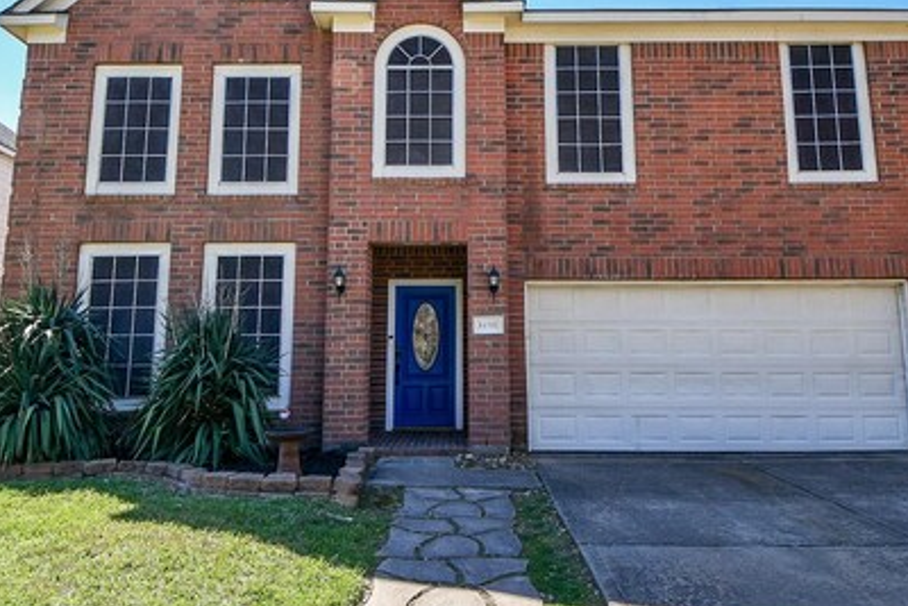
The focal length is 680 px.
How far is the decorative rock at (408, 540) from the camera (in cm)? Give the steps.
Opposite edges: (378, 555), (431, 536)
Physical size ≈ 41.1 cm
Size in the image = √((431 - 378)² + (555 - 536)²) = 56 px
Distance = focal length × physical size / size in the image = 680 × 41.1 / 56 = 499.1 cm
